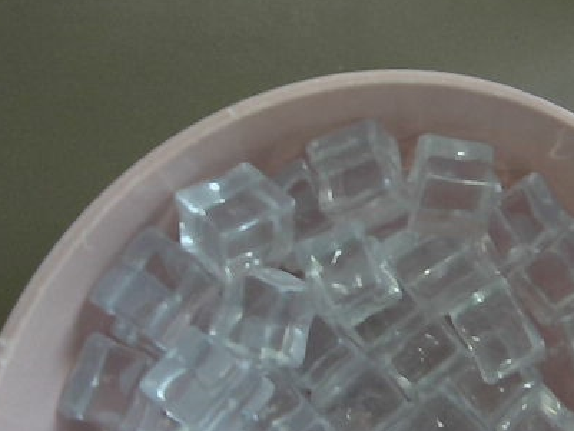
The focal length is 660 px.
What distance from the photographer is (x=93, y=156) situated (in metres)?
0.242

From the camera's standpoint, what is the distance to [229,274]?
181mm

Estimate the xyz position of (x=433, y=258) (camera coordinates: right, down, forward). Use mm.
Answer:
(45, 13, 199)

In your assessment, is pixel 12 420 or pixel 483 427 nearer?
pixel 12 420

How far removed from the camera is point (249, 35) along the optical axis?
254mm

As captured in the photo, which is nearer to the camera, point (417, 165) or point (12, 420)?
point (12, 420)

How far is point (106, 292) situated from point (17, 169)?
88 millimetres

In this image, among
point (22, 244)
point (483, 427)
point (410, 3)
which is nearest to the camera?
point (483, 427)

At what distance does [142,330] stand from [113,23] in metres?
0.123

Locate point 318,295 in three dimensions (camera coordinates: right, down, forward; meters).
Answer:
(0.009, 0.023, 0.192)

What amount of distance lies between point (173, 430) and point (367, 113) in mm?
101

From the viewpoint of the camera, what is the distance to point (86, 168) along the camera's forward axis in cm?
24.2

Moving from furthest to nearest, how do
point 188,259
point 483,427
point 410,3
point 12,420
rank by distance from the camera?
point 410,3 > point 483,427 > point 188,259 > point 12,420

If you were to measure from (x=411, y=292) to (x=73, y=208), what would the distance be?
4.79 inches

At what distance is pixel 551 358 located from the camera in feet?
0.649

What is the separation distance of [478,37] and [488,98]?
0.373 ft

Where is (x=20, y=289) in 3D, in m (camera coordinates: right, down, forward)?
(-0.090, 0.026, 0.235)

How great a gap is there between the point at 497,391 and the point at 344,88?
0.108 meters

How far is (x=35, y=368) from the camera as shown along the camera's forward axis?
15.7 cm

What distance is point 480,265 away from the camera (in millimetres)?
200

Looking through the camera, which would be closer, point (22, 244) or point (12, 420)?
point (12, 420)

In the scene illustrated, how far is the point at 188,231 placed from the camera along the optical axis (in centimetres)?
17.4

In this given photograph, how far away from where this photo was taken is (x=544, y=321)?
0.198 m
